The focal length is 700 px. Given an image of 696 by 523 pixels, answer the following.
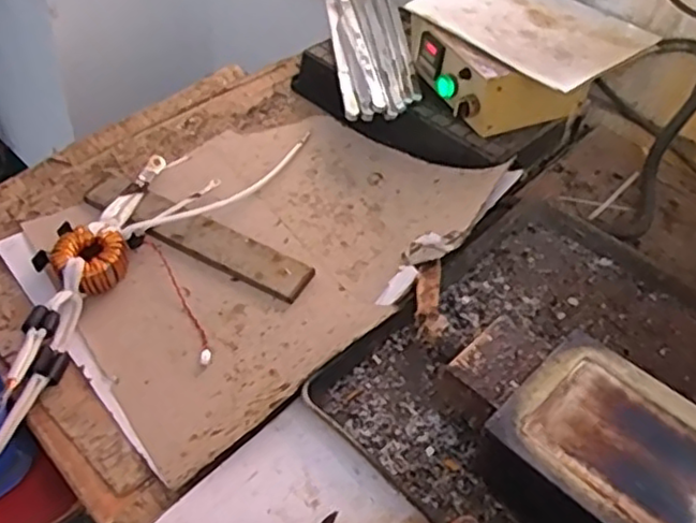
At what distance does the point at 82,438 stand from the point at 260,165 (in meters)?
0.421

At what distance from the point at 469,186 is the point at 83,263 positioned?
45.3 centimetres

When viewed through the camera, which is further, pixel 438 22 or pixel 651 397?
pixel 438 22

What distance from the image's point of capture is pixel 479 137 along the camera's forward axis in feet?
2.895

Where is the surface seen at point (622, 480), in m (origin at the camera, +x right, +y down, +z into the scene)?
(0.199, 0.158, 0.539)

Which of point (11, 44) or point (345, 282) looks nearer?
point (345, 282)

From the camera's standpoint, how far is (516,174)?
798 mm

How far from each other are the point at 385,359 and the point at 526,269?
0.207 metres

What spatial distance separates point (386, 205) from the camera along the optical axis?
34.18 inches

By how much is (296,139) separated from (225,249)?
231mm

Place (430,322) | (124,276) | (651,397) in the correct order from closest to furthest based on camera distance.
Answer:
(651,397) < (430,322) < (124,276)

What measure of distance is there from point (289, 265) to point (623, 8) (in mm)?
552

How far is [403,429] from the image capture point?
64.3 centimetres

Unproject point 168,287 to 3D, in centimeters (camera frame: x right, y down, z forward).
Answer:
(-19.9, 2.9, 76.4)

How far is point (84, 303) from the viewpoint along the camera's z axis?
0.738 m

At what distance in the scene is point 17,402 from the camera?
2.057 feet

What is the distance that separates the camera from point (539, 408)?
1.881ft

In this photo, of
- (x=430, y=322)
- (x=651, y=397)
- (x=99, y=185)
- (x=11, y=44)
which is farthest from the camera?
(x=11, y=44)

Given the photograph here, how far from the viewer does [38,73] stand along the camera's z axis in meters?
1.508

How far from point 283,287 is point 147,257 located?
0.165 metres

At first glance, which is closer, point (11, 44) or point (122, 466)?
point (122, 466)

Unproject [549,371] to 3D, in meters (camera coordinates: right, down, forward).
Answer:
(0.165, 0.089, 0.600)

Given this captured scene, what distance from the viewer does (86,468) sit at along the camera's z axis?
24.40 inches
